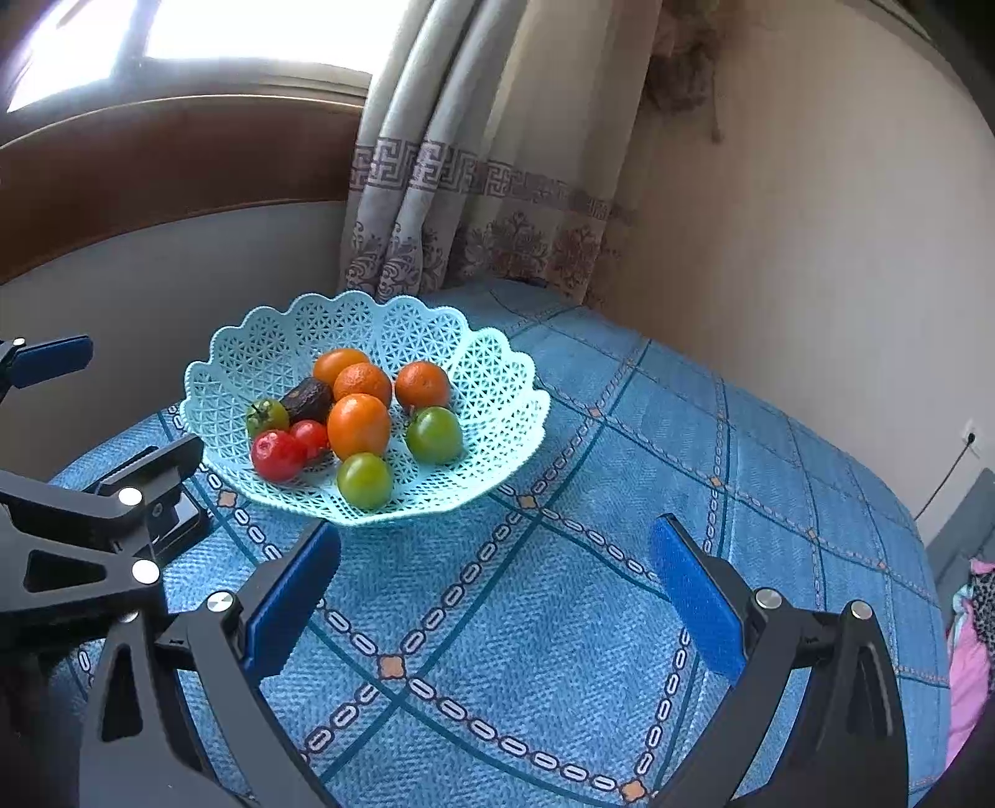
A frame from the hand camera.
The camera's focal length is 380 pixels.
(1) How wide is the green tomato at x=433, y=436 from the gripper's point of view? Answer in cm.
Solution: Close to 3.3 cm.
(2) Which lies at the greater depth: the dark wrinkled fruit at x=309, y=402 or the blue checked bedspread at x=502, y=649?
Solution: The dark wrinkled fruit, by depth.
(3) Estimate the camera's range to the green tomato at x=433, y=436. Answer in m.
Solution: 0.220 m, roughly.
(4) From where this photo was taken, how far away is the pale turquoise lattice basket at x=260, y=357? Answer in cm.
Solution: Close to 23.1 cm.
